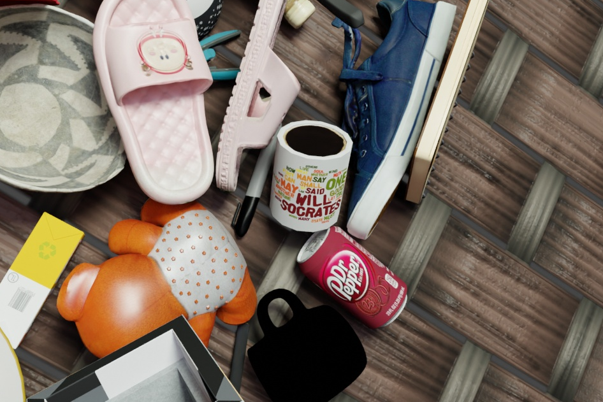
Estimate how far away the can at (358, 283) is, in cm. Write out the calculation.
Opposite edges: (308, 239), (398, 316)
Real size ≈ 12.8 cm
Apparent size = √((398 − 308)² + (316 − 239)²) = 118 px
Focal length ≈ 580 px
Depth = focal length × real size / apparent size = 580 × 12.8 / 118 = 62.9 cm
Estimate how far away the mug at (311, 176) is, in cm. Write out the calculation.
Opposite edges: (311, 120), (311, 232)
Real size ≈ 11.8 cm
Apparent size = 232 − 120 = 112 px
Depth = focal length × real size / apparent size = 580 × 11.8 / 112 = 61.1 cm
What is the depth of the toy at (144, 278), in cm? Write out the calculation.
Opposite edges: (58, 293), (256, 294)
Real size ≈ 19.2 cm
Apparent size = √((256 − 58)² + (294 − 293)²) = 198 px
Depth = focal length × real size / apparent size = 580 × 19.2 / 198 = 56.2 cm
